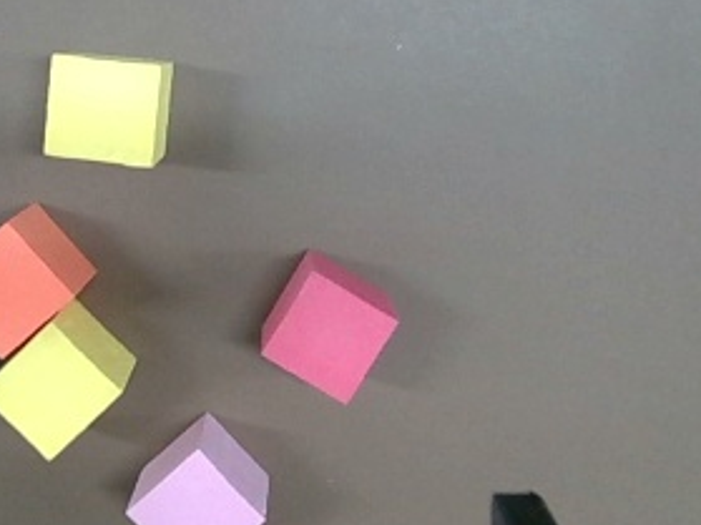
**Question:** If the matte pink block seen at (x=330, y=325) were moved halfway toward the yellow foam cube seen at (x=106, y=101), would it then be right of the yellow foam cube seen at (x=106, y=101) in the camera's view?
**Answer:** yes

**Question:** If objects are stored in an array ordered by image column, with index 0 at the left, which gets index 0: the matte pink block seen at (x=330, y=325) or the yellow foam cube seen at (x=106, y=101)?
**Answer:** the yellow foam cube

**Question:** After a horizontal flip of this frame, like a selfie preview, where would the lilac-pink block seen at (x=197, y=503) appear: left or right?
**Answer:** right

